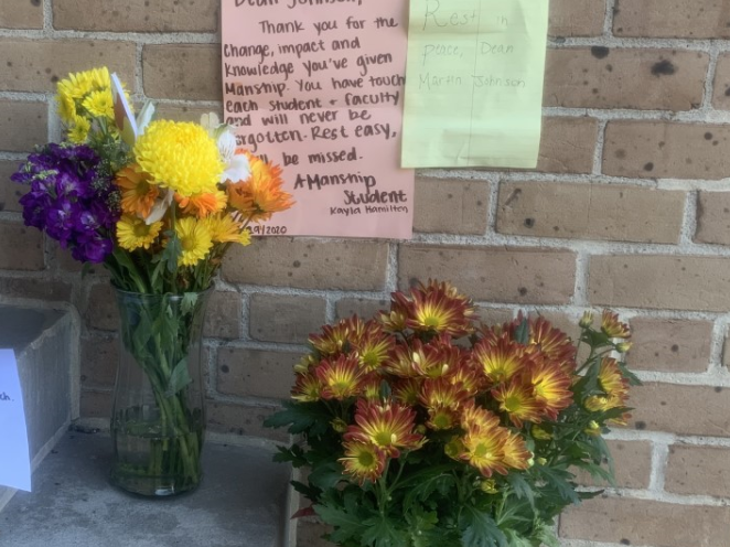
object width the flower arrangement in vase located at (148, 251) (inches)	10.7
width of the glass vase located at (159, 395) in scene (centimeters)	9.5
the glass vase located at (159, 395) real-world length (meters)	0.219
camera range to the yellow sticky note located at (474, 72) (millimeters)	1444
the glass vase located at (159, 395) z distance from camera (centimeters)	140.9
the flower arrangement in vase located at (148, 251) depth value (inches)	53.1
